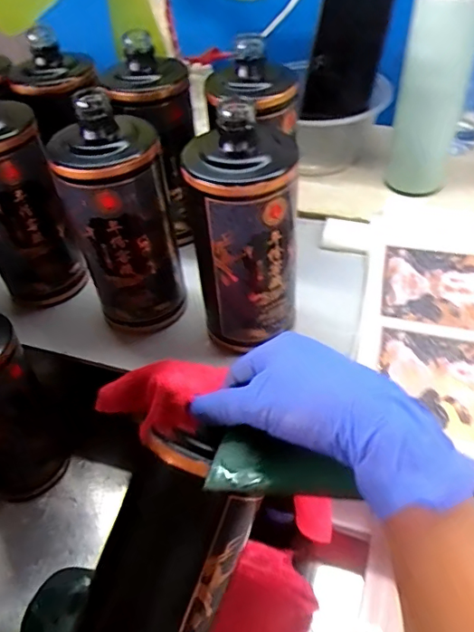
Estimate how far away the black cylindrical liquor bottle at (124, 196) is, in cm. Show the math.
Opposite edges: (84, 89), (157, 330)
Actual span ≈ 20.8 cm
Span in the image = √((157 - 84)² + (330 - 89)²) = 252 px
Focal length ≈ 510 px
Depth = focal length × actual span / span in the image = 510 × 20.8 / 252 = 42.1 cm
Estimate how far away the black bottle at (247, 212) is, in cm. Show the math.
Opposite edges: (239, 100), (239, 355)
Actual span ≈ 19.5 cm
Span in the image = 355 - 100 = 255 px
Depth = focal length × actual span / span in the image = 510 × 19.5 / 255 = 39.0 cm
